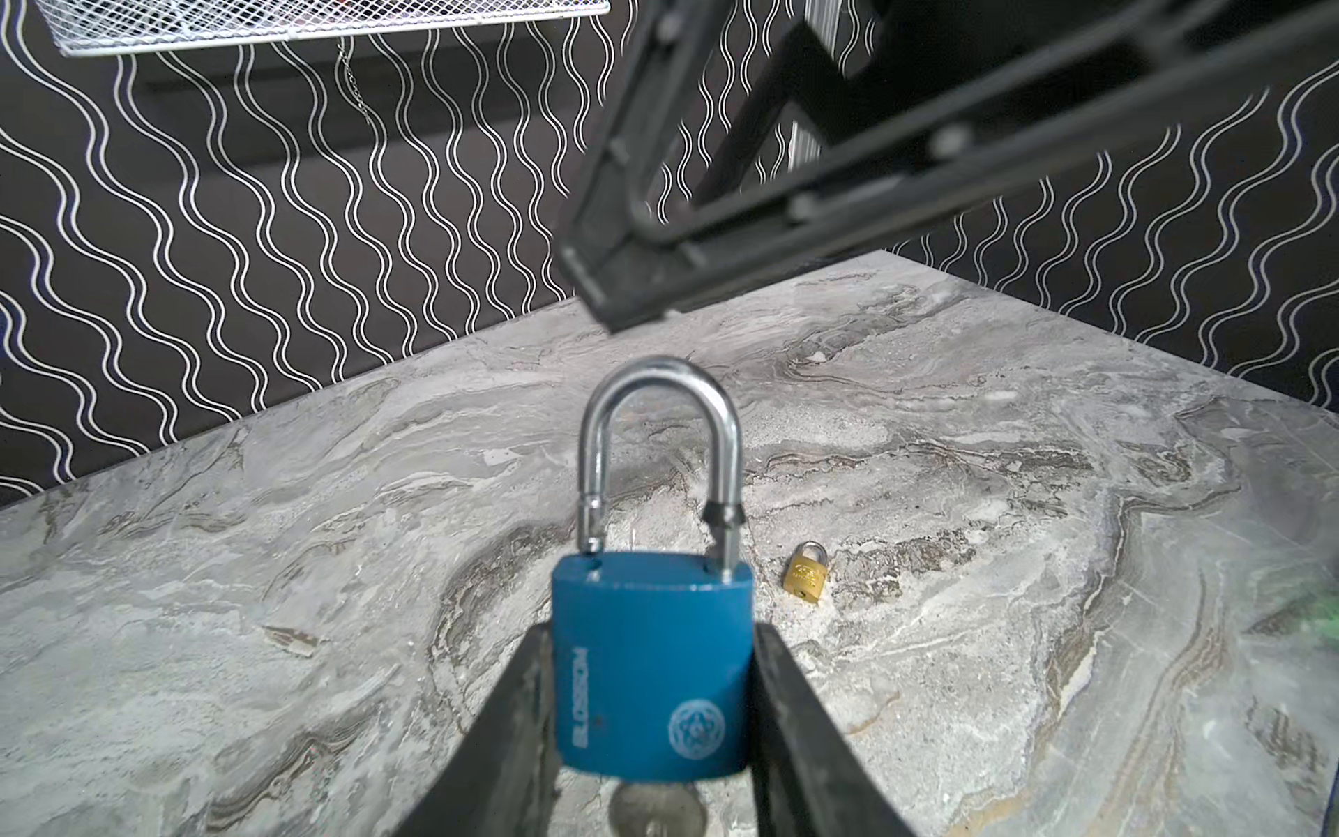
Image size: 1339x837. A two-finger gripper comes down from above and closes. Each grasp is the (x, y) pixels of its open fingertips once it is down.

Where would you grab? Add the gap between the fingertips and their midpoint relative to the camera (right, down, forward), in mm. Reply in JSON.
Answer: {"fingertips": [[773, 566], [838, 597]], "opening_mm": 46, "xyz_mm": [104, 125, 331]}

